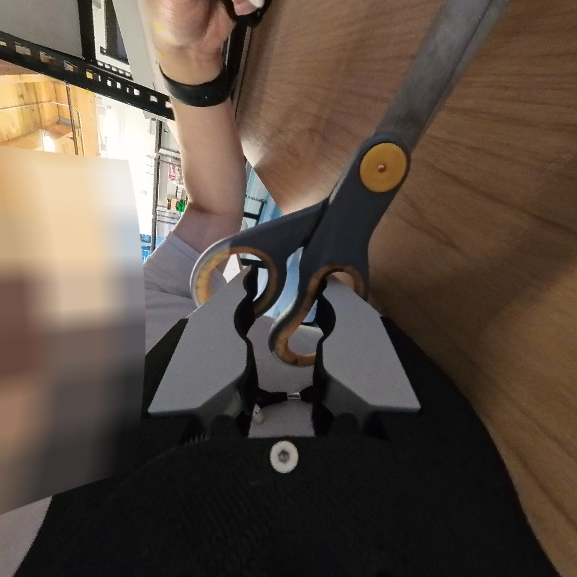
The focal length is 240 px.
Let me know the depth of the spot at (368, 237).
The spot at (368, 237) sits about 102 millimetres away.
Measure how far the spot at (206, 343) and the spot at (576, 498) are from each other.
Somewhere around 108 millimetres.
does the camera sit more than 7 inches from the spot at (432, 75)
no
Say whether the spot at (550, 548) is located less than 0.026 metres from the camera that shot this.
no
